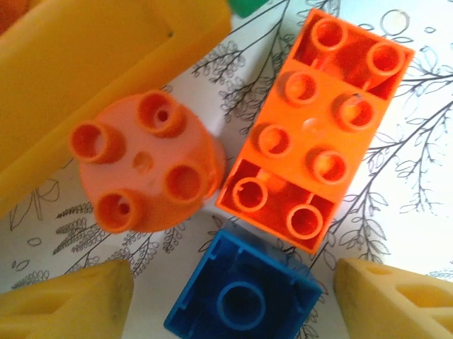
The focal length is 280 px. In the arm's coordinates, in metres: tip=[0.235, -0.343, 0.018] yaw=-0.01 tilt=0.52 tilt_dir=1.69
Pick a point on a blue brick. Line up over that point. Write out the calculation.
Blue brick: at (244, 300)
Spot straight below the gripper: (234, 270)
Gap right in the picture ~ 0.004 m
Gap up in the picture ~ -0.005 m
Picture right, in the arm's axes = (cos(yaw), sin(yaw)) = (cos(-0.01), sin(-0.01)) = (1.000, -0.010)
Picture up, in the arm's axes = (-sin(yaw), cos(yaw)) = (0.010, 1.000)
Move = gap right * picture right + gap up * picture up = 0.004 * (1.000, -0.010) + (-0.005) * (0.010, 1.000) = (0.004, -0.005) m
New position = tip + move = (0.235, -0.343) + (0.004, -0.005) = (0.239, -0.348) m
Length of the move = sqrt(0.004**2 + (-0.005)**2) = 0.006 m
Lined up before moving (within 0.02 m)? 0.006 < 0.02, so yes
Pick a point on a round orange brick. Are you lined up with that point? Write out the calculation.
Round orange brick: at (145, 169)
Spot straight below the gripper: (234, 270)
Gap right in the picture ~ -0.016 m
Gap up in the picture ~ 0.032 m
Picture right, in the arm's axes = (cos(yaw), sin(yaw)) = (cos(-0.01), sin(-0.01)) = (1.000, -0.010)
Picture up, in the arm's axes = (-sin(yaw), cos(yaw)) = (0.010, 1.000)
Move = gap right * picture right + gap up * picture up = -0.016 * (1.000, -0.010) + 0.032 * (0.010, 1.000) = (-0.016, 0.032) m
New position = tip + move = (0.235, -0.343) + (-0.016, 0.032) = (0.219, -0.311) m
Length of the move = sqrt((-0.016)**2 + 0.032**2) = 0.036 m
Lined up (within 0.02 m)? 0.036 >= 0.02, so no
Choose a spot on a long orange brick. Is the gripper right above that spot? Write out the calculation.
Long orange brick: at (318, 127)
Spot straight below the gripper: (234, 270)
Gap right in the picture ~ 0.026 m
Gap up in the picture ~ 0.044 m
Picture right, in the arm's axes = (cos(yaw), sin(yaw)) = (cos(-0.01), sin(-0.01)) = (1.000, -0.010)
Picture up, in the arm's axes = (-sin(yaw), cos(yaw)) = (0.010, 1.000)
Move = gap right * picture right + gap up * picture up = 0.026 * (1.000, -0.010) + 0.044 * (0.010, 1.000) = (0.026, 0.044) m
New position = tip + move = (0.235, -0.343) + (0.026, 0.044) = (0.261, -0.299) m
Length of the move = sqrt(0.026**2 + 0.044**2) = 0.051 m
Lined up (within 0.02 m)? 0.051 >= 0.02, so no
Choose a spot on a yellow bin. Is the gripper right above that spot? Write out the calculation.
Yellow bin: at (85, 63)
Spot straight below the gripper: (234, 270)
Gap right in the picture ~ -0.031 m
Gap up in the picture ~ 0.057 m
Picture right, in the arm's axes = (cos(yaw), sin(yaw)) = (cos(-0.01), sin(-0.01)) = (1.000, -0.010)
Picture up, in the arm's axes = (-sin(yaw), cos(yaw)) = (0.010, 1.000)
Move = gap right * picture right + gap up * picture up = -0.031 * (1.000, -0.010) + 0.057 * (0.010, 1.000) = (-0.030, 0.057) m
New position = tip + move = (0.235, -0.343) + (-0.030, 0.057) = (0.205, -0.286) m
Length of the move = sqrt((-0.030)**2 + 0.057**2) = 0.064 m
Lined up (within 0.02 m)? 0.064 >= 0.02, so no
